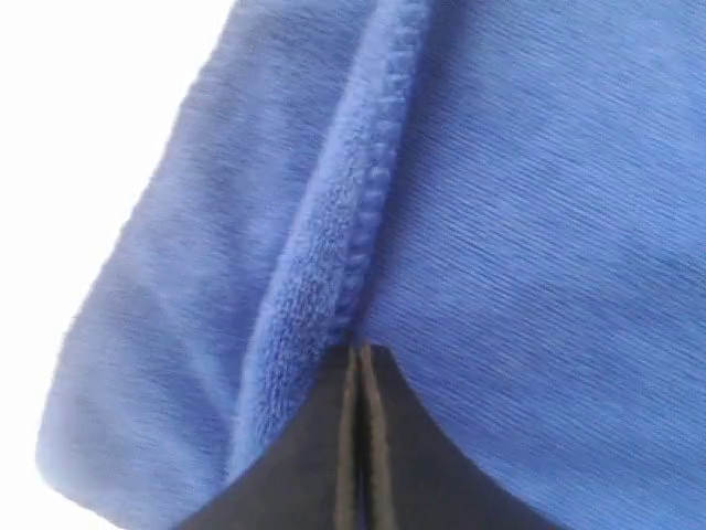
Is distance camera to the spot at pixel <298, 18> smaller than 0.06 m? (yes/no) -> No.
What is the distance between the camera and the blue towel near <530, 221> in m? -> 0.121
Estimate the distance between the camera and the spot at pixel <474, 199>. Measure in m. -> 0.122
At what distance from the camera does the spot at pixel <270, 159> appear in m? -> 0.125
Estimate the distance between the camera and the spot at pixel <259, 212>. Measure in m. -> 0.124
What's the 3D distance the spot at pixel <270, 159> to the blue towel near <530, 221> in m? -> 0.060
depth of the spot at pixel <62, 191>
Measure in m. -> 0.138
